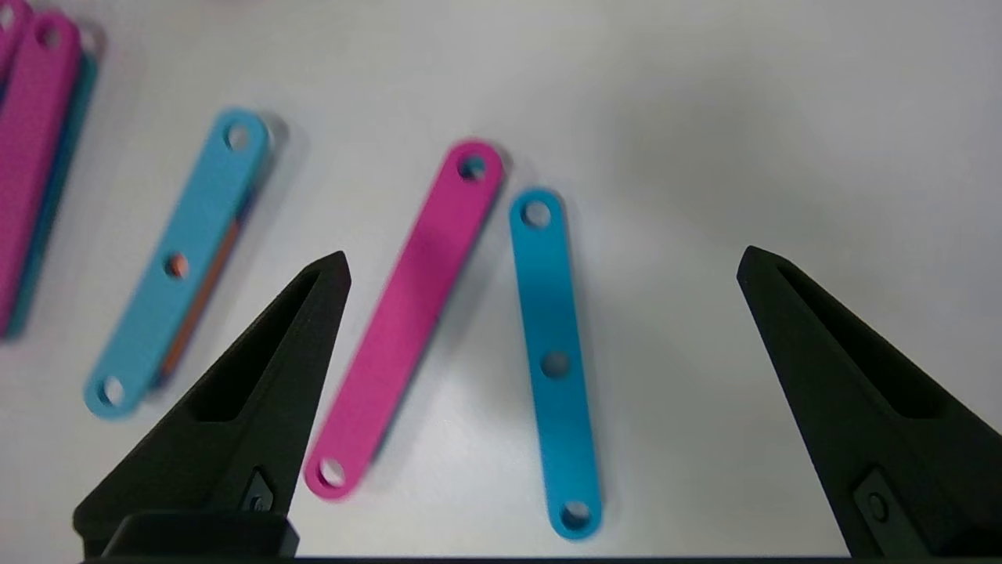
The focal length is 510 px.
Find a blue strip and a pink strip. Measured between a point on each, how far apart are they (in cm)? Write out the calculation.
Blue strip: pixel (548, 314), depth ~ 16.8 cm
Pink strip: pixel (460, 198), depth ~ 16.6 cm
Difference across the image ~ 4.7 cm
Depth difference = 16.8 - 16.6 = 0.2 cm
Straight-line distance = sqrt(difference across the image**2 + depth difference**2) = sqrt(4.7**2 + 0.2**2) = 4.7 cm
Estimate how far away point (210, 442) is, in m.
0.073
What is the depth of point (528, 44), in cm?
17.6
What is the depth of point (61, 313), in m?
0.194
